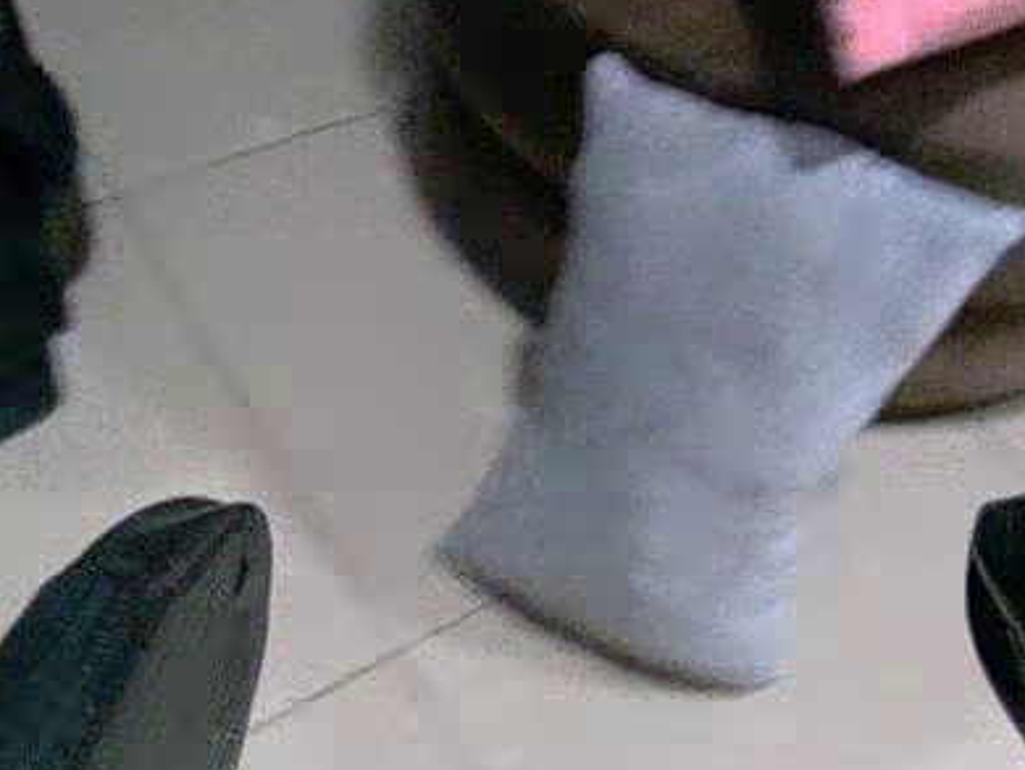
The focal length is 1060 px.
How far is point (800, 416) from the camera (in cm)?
66.8
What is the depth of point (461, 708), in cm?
76.6
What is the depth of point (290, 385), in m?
0.902
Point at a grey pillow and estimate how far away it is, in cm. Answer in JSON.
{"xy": [721, 366], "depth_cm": 66.2}
